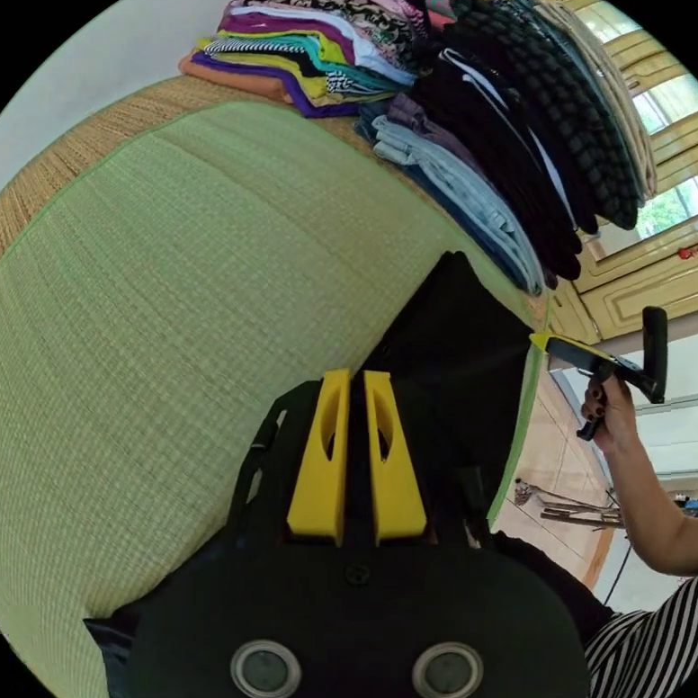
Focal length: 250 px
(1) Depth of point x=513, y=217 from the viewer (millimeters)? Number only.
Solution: 415
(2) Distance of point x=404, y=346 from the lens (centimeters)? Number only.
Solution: 33.2
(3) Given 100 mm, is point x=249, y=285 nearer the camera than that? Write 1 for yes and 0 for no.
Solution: 0
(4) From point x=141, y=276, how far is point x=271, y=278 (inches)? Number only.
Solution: 6.5
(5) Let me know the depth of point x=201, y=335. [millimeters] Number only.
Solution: 252
